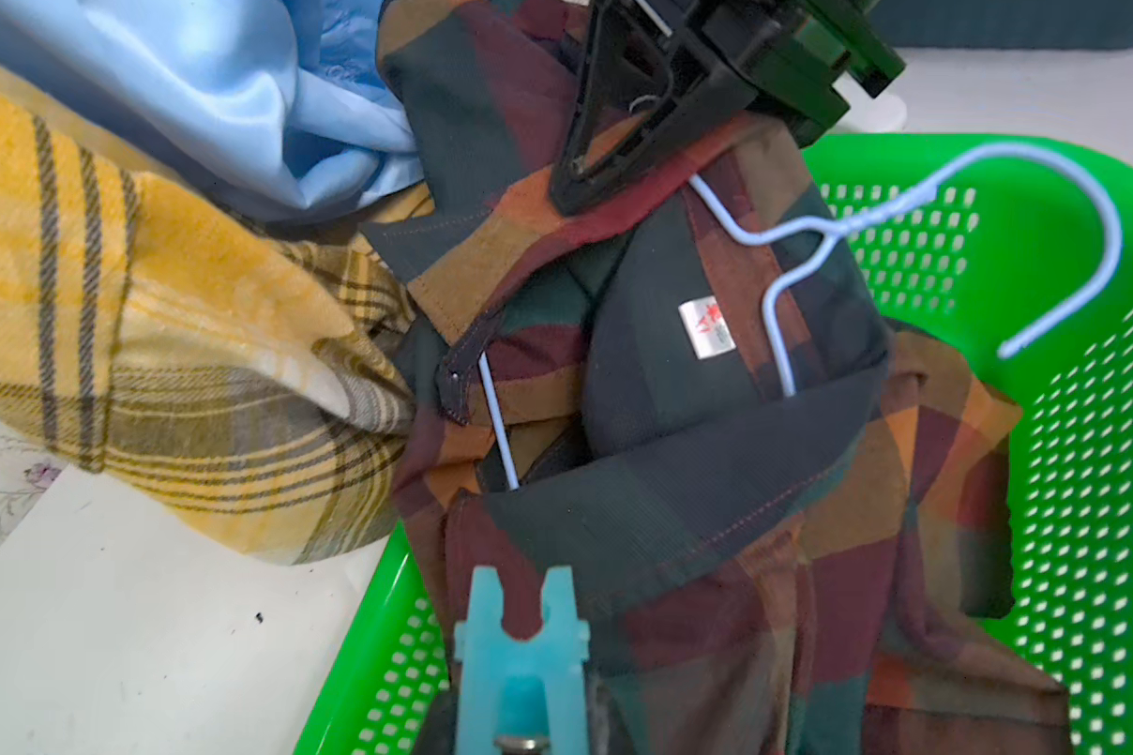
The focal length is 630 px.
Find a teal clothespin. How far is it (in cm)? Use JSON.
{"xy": [520, 679], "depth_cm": 8.9}
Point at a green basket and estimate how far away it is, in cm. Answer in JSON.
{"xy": [1120, 620], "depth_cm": 19.3}
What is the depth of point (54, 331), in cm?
14.3
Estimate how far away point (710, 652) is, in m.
0.182
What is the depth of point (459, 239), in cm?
22.1
